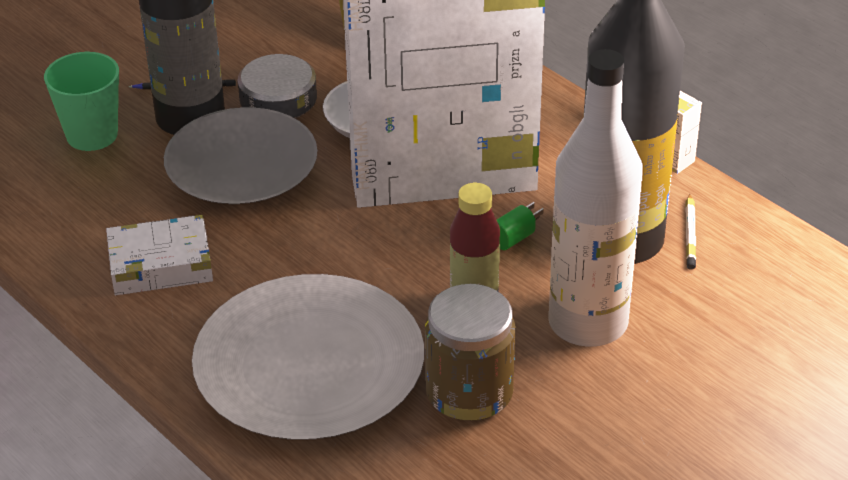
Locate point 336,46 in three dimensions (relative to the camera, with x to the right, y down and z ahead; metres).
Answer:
(-0.100, -0.221, 2.018)

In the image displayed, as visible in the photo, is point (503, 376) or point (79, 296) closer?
point (503, 376)

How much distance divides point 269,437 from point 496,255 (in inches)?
10.53

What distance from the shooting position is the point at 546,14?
10.637 ft

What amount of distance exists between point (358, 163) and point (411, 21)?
17.4 centimetres

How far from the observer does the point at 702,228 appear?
177.4 cm

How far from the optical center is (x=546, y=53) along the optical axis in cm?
315.0

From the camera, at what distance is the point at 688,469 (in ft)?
5.039

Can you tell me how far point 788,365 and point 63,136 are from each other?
2.641 feet

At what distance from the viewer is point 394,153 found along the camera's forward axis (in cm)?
176.3

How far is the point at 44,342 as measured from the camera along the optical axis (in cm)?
261.6

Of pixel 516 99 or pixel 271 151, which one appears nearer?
pixel 516 99

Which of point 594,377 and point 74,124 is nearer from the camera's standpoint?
point 594,377

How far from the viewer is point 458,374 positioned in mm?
1538

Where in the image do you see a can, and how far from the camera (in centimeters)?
(278, 85), 190.4 centimeters

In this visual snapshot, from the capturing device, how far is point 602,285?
1599 millimetres

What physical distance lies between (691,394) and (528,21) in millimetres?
384

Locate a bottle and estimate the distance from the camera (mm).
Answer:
(475, 239), 1607 mm

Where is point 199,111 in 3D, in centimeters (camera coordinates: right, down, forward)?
(-23.9, -13.7, 187.8)
